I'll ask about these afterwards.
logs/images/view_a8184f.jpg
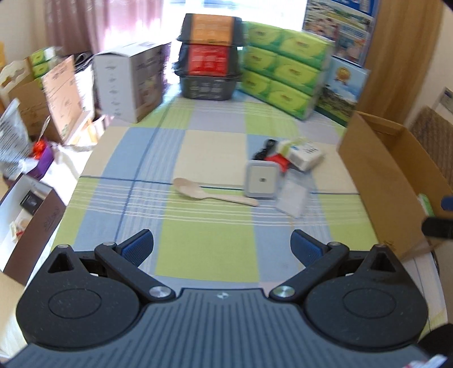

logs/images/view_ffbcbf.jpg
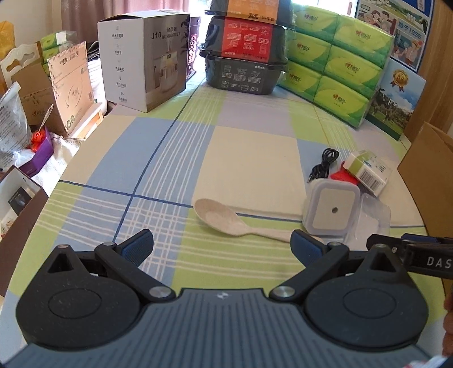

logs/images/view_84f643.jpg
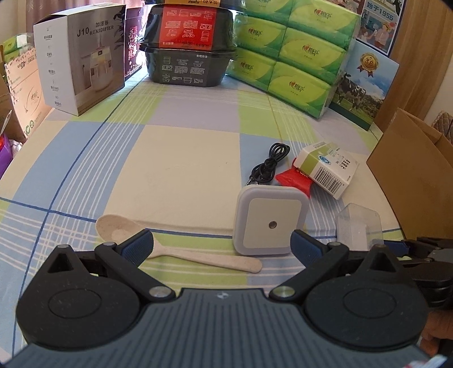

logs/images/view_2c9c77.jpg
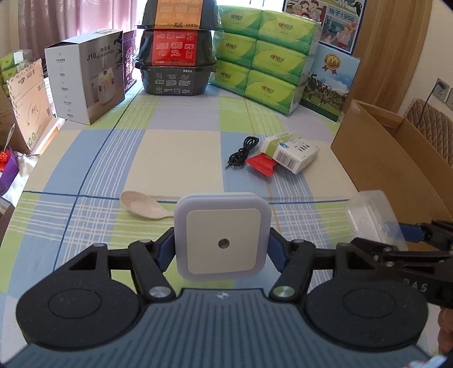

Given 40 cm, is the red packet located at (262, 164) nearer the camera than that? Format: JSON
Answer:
{"result": true}
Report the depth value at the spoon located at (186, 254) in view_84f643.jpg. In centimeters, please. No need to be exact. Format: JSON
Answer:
{"result_cm": 18}
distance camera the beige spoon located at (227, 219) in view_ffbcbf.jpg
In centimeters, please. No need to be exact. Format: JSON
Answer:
{"result_cm": 23}
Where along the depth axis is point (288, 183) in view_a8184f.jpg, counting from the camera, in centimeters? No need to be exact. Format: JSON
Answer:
{"result_cm": 41}
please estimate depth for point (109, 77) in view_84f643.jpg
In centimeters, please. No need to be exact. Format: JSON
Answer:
{"result_cm": 32}
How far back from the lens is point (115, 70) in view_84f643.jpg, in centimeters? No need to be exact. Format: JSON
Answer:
{"result_cm": 32}
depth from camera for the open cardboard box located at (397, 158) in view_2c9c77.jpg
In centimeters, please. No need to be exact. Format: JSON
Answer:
{"result_cm": 24}
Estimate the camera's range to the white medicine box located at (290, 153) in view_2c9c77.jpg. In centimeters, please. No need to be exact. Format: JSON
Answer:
{"result_cm": 31}
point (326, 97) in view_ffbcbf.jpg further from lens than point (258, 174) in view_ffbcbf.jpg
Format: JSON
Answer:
{"result": true}
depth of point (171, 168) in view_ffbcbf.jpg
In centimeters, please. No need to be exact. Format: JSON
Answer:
{"result_cm": 27}
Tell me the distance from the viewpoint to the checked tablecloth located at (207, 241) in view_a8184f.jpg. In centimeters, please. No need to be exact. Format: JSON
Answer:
{"result_cm": 31}
